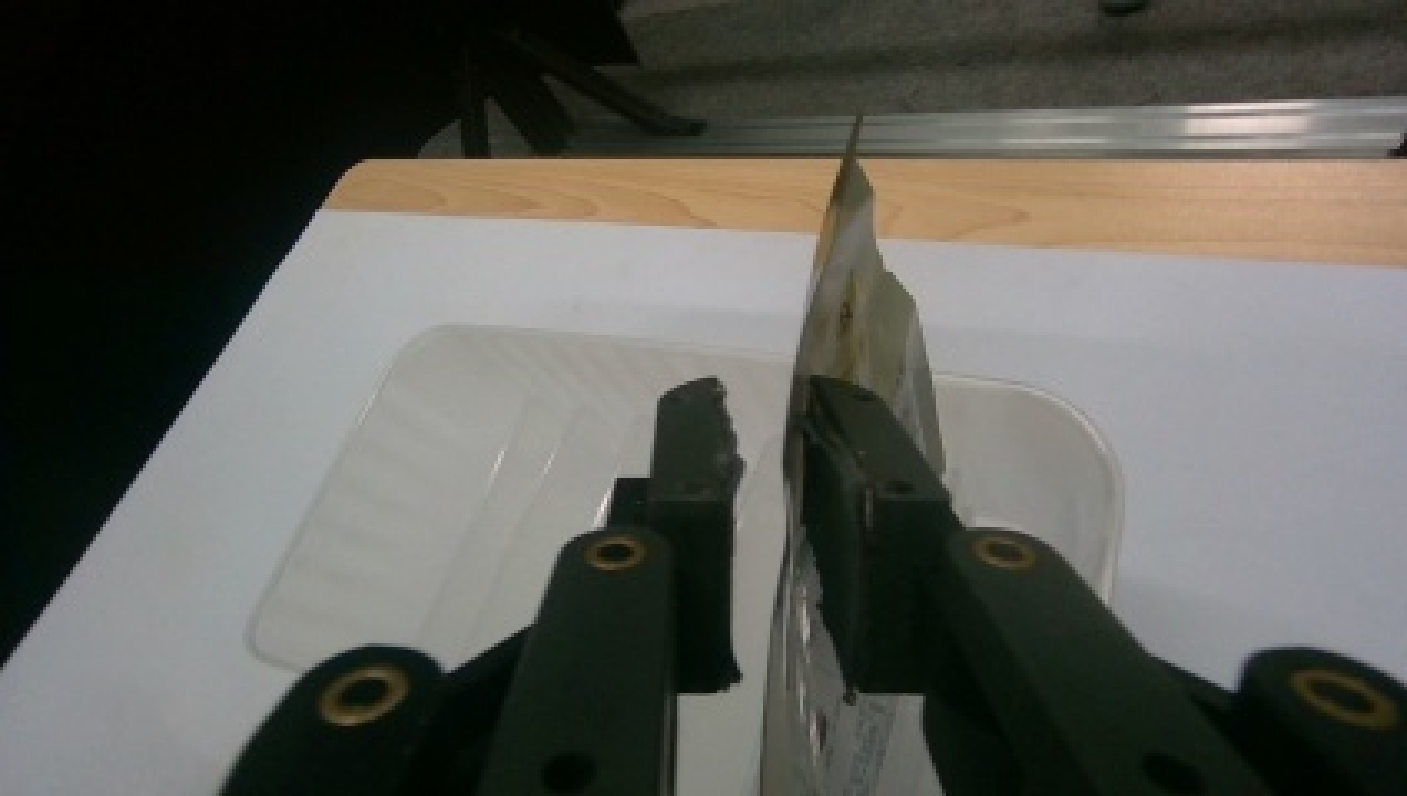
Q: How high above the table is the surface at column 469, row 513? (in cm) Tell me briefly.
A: It's 3.9cm up.
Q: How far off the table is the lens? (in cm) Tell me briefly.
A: The camera is at 25.0cm.
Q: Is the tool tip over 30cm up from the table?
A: no
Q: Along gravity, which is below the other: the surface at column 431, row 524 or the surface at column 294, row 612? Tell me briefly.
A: It's the surface at column 431, row 524.
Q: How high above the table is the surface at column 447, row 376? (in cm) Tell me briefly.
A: It's 7.5cm up.
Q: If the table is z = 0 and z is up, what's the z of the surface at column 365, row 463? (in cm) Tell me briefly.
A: It's 8.2cm up.
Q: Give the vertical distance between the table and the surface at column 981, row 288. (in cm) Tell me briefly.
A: Its height is 0.0cm.
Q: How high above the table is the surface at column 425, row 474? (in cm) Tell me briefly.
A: Its height is 6.0cm.
